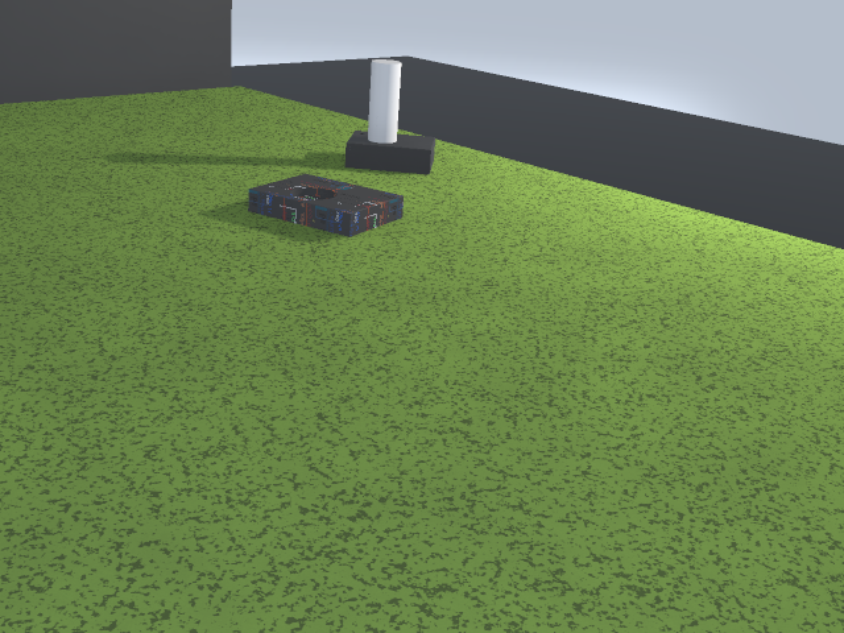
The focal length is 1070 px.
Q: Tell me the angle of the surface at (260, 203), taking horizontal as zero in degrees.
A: 90°
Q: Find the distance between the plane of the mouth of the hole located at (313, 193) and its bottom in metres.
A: 0.006 m
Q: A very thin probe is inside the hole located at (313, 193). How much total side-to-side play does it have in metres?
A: 0.033 m
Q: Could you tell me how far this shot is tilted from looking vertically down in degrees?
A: 69°
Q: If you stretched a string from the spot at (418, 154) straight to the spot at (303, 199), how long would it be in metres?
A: 0.187 m
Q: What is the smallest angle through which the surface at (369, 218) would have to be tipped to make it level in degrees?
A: 90°
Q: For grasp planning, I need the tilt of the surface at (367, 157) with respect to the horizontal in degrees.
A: 90°
